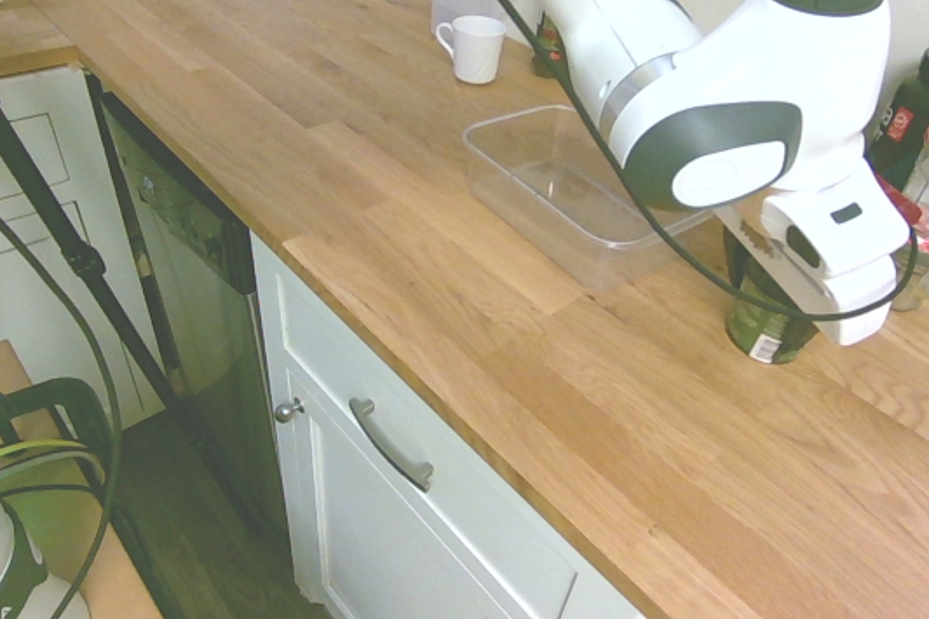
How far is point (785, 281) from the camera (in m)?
0.54
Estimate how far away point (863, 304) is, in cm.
46.6
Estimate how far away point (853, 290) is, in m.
0.46
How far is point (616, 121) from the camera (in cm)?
42.4
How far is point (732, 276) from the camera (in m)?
0.65
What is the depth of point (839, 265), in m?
0.44
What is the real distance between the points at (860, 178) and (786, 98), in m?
0.12
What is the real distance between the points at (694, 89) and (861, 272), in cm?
18.6
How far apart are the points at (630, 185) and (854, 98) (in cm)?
13.8
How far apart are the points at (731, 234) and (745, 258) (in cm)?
3.3
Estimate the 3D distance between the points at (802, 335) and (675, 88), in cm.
28.1
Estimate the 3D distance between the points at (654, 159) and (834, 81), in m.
0.11
